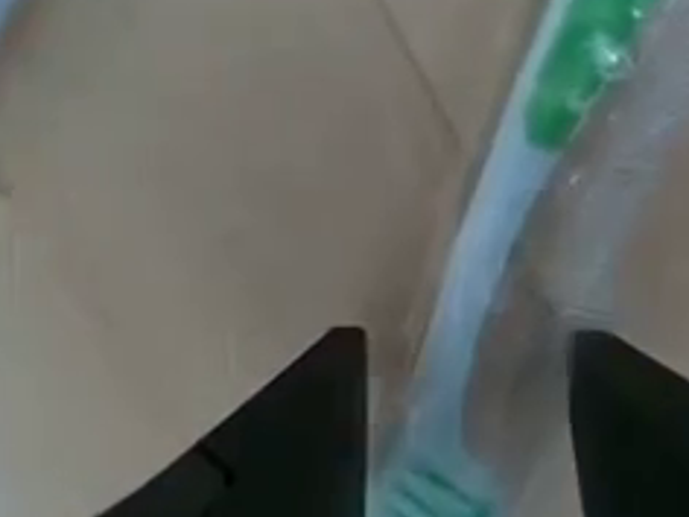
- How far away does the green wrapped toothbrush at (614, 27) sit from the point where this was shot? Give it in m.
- 0.100 meters
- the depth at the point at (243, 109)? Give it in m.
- 0.106 meters
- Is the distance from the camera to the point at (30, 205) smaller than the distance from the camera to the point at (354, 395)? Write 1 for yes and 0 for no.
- 0
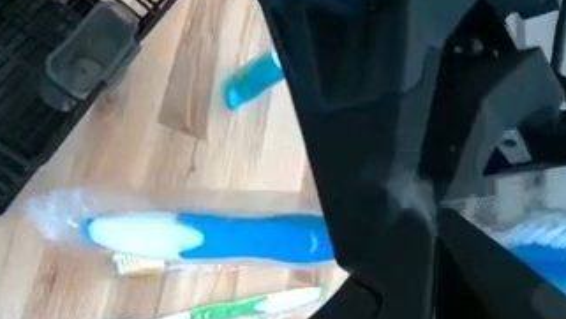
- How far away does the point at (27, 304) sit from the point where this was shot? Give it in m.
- 0.358 meters
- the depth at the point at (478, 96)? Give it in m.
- 0.146 meters
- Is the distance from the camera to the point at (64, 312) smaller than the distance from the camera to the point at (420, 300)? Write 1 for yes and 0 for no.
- 0
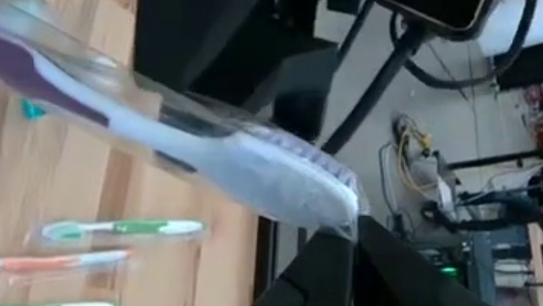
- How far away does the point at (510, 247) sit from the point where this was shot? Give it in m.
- 3.118 meters
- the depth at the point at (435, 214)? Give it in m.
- 3.560 meters
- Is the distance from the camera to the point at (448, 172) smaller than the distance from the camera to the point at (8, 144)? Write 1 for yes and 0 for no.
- 0
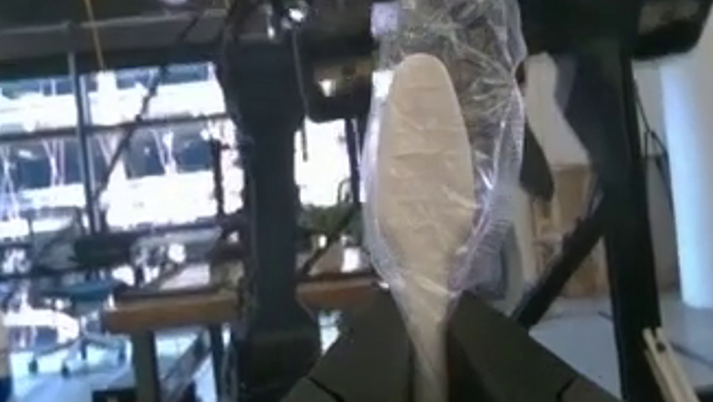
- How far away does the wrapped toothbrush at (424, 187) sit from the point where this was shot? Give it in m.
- 0.101 meters
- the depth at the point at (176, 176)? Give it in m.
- 4.487 meters
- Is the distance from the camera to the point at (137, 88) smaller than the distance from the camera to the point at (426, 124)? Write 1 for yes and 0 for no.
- 0
